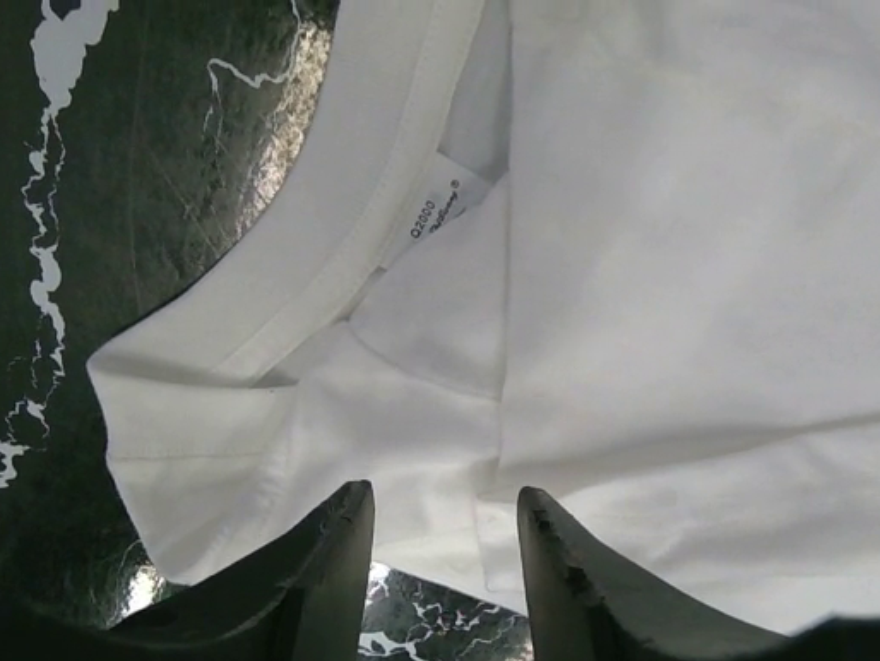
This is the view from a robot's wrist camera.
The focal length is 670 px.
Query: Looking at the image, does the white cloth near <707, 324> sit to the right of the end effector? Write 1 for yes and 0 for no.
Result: 1
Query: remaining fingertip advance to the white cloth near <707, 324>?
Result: 1.9 in or so.
